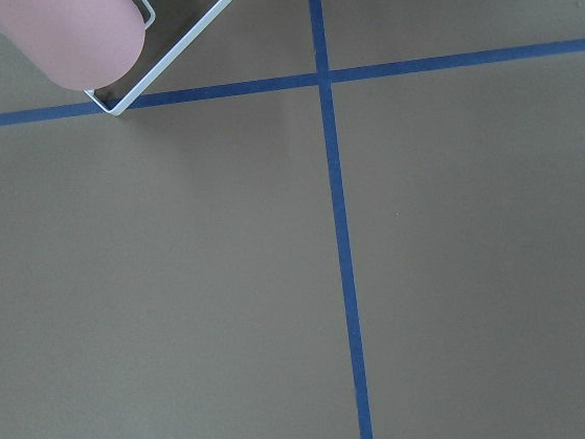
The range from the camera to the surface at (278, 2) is 0.385 m.
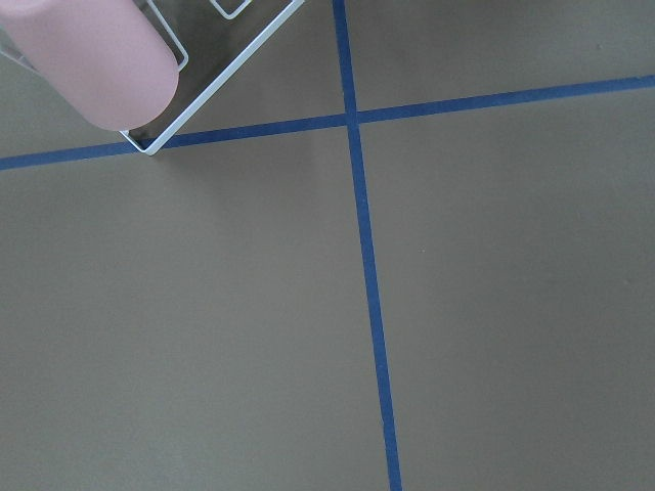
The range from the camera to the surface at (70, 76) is 0.278 m.
